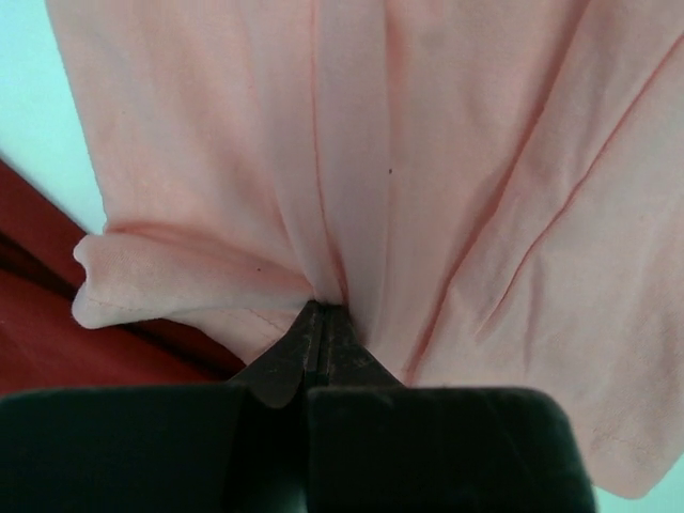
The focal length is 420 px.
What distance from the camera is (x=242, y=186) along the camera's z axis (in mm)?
128

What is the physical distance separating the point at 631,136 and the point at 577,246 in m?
0.032

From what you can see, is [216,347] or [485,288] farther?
[216,347]

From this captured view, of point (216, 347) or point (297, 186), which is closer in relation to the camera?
point (297, 186)

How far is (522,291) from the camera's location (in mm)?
129

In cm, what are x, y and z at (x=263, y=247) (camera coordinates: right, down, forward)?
(-2.7, -0.5, 13.6)

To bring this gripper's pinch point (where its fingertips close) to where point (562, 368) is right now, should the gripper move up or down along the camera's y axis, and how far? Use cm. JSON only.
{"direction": "down", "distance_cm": 1.9}

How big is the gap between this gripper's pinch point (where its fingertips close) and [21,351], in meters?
0.115

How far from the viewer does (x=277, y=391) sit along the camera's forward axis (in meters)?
0.073

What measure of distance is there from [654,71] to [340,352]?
10.1cm

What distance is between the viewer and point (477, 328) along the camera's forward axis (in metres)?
0.136

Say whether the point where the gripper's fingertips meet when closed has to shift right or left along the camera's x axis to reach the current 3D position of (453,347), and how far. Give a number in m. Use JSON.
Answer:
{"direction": "right", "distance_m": 0.043}

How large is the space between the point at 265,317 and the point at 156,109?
0.074m

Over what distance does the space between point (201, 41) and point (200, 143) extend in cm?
2.8

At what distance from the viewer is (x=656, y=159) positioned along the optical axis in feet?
0.352

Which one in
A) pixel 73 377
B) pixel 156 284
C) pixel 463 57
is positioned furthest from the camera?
pixel 73 377

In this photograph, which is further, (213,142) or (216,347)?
(216,347)

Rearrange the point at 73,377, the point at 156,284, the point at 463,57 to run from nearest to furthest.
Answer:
1. the point at 463,57
2. the point at 156,284
3. the point at 73,377

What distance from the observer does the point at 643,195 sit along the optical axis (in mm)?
112

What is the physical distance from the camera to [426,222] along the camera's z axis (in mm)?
128

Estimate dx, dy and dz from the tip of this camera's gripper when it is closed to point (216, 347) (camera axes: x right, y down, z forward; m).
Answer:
(-0.042, 0.016, 0.007)

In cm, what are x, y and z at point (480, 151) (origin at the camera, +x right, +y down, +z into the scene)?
(3.8, -3.1, 11.7)

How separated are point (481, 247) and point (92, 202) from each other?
0.432ft

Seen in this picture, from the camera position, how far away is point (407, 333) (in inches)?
5.71

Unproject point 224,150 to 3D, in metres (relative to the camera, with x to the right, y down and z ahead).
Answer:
(-0.036, -0.034, 0.125)

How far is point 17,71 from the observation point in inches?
4.95

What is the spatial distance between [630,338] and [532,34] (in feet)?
0.317
